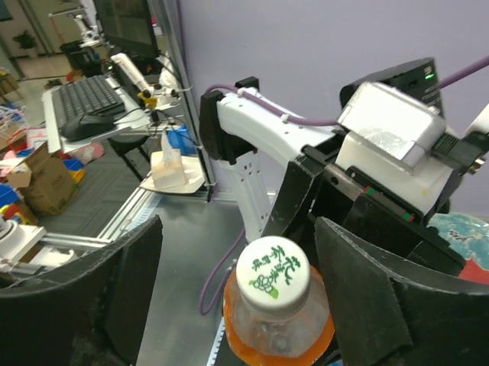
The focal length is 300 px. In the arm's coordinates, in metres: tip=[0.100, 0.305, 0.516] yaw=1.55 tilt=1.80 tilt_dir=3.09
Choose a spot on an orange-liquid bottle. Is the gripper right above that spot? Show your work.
Orange-liquid bottle: pixel (277, 316)
Where the gripper would land: below the picture
Gap right in the picture ≈ 0.015 m
Gap up in the picture ≈ -0.043 m (measured in the arm's xy plane; from this camera angle, the point appears above the landing spot)
Picture right, in the arm's axes = (cos(yaw), sin(yaw)) = (cos(1.55), sin(1.55)) = (0.021, 1.000)
Picture up, in the arm's axes = (-sin(yaw), cos(yaw)) = (-1.000, 0.021)
Move = gap right · picture right + gap up · picture up = 0.015 · (0.021, 1.000) + (-0.043) · (-1.000, 0.021) = (0.043, 0.014) m
Goal = tip + move = (0.100, 0.305) + (0.043, 0.014) = (0.143, 0.319) m
Length of the move = √(0.043² + 0.014²) = 0.045 m
Lined up (within 0.02 m)? 0.045 ≥ 0.02, so no
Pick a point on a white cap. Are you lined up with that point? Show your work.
White cap: pixel (272, 267)
Where the gripper would land: below the picture
Gap right in the picture ≈ 0.015 m
Gap up in the picture ≈ -0.028 m (measured in the arm's xy plane; from this camera angle, the point appears above the landing spot)
Picture right, in the arm's axes = (cos(yaw), sin(yaw)) = (cos(1.55), sin(1.55)) = (0.021, 1.000)
Picture up, in the arm's axes = (-sin(yaw), cos(yaw)) = (-1.000, 0.021)
Move = gap right · picture right + gap up · picture up = 0.015 · (0.021, 1.000) + (-0.028) · (-1.000, 0.021) = (0.028, 0.014) m
Goal = tip + move = (0.100, 0.305) + (0.028, 0.014) = (0.128, 0.319) m
Length of the move = √(0.028² + 0.014²) = 0.031 m
Lined up (within 0.02 m)? 0.031 ≥ 0.02, so no
